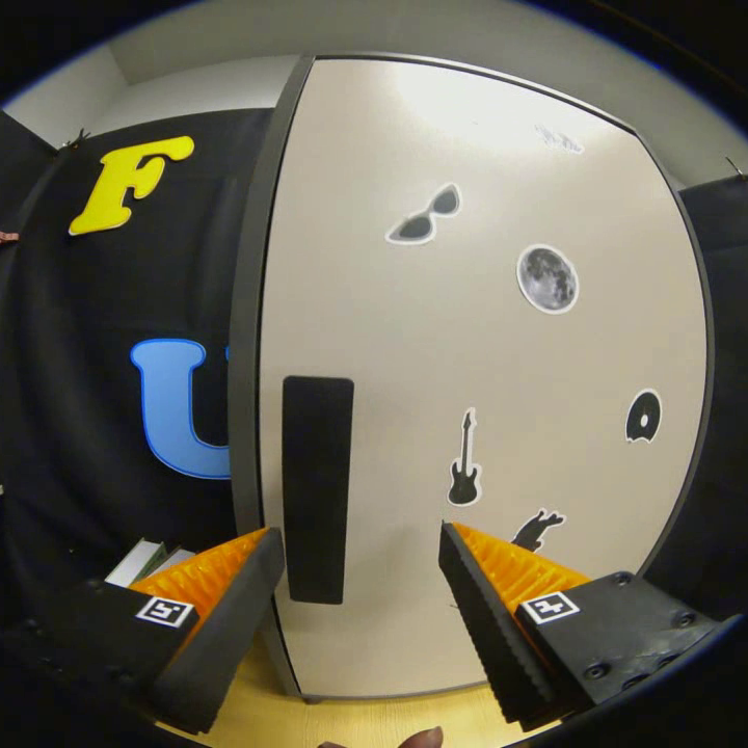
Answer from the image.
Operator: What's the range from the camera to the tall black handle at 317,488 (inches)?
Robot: It's 6.7 in away.
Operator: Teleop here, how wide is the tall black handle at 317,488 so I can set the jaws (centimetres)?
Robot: About 3.5 cm across.
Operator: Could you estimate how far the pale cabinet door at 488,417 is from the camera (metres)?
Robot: 0.174 m.
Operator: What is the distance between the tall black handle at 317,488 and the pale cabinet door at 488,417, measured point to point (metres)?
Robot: I get 0.101 m.
